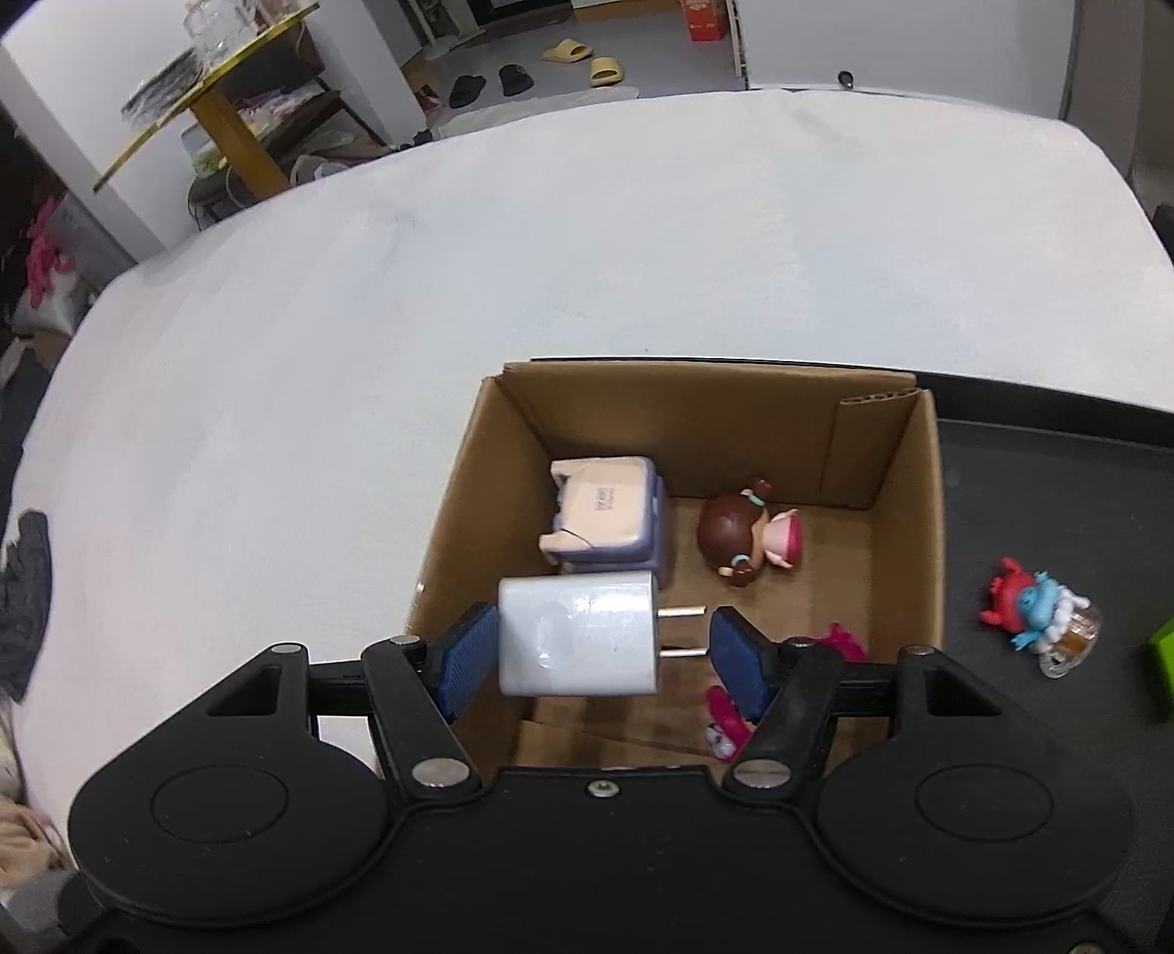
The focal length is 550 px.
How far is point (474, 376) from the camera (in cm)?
33.1
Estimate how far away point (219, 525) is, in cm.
34.2
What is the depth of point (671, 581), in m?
0.229
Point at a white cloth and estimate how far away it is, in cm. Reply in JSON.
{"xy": [242, 442], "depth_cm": 37.7}
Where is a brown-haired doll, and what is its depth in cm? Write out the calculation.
Position in the image: (739, 534)
Endpoints: (702, 555), (796, 513)
Size in the image = √((796 − 702)² + (555 − 513)²) = 103 px
Physical size ≈ 4.1 cm
Depth = focal length × physical size ÷ size in the image = 550 × 4.1 ÷ 103 = 21.9 cm
